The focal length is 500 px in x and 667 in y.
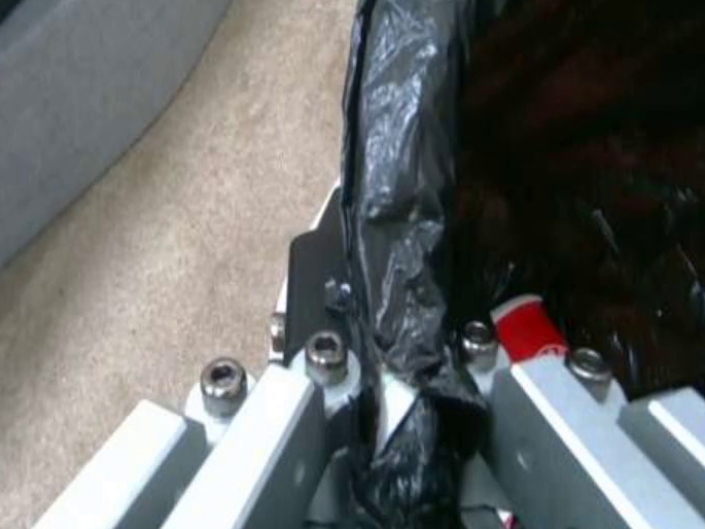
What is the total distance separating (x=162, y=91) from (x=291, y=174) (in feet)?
0.618

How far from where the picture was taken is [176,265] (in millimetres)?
516

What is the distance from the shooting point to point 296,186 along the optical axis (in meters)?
0.550

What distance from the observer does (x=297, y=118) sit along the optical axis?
589 mm

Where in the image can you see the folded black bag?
(404, 197)

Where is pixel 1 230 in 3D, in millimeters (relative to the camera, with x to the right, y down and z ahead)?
(-373, -27, 494)

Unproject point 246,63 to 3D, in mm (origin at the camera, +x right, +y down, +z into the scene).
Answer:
(-137, -196, 631)

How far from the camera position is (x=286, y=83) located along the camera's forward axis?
614 mm

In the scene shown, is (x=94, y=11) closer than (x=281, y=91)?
Yes

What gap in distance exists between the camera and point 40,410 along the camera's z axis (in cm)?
45.8

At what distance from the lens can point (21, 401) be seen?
0.462 meters

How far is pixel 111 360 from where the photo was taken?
475 mm

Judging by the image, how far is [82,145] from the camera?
20.59 inches

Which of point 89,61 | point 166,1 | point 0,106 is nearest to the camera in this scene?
point 0,106

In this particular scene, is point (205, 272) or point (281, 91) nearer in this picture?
point (205, 272)

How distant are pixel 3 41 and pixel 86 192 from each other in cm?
17.9

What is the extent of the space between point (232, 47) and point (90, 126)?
0.681 ft

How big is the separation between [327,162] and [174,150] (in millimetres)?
187
